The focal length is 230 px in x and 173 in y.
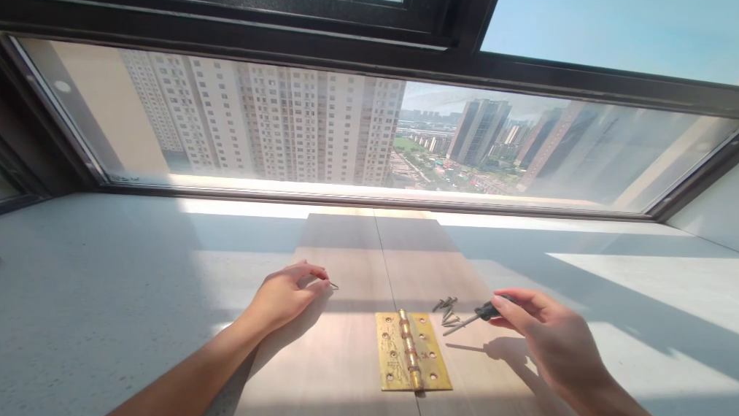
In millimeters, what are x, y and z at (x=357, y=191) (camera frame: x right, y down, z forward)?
(-45, -76, 832)

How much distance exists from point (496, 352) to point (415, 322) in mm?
103

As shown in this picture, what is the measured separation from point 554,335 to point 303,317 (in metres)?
0.273

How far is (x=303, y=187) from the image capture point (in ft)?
2.633

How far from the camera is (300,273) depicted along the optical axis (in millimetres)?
306

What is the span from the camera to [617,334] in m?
0.329

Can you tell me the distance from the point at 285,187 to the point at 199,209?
265mm

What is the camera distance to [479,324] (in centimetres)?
30.1

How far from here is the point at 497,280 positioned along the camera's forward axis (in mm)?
404

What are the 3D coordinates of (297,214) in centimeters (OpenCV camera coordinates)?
(-18.1, 2.2, 57.4)

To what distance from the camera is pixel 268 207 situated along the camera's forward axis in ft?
2.018

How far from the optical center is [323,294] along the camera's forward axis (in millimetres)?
319

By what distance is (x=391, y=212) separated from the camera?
619 mm

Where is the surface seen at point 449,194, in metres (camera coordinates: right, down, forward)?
(0.317, -0.068, 0.909)

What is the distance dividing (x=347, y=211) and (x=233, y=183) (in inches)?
16.86

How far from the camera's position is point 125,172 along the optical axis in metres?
0.656
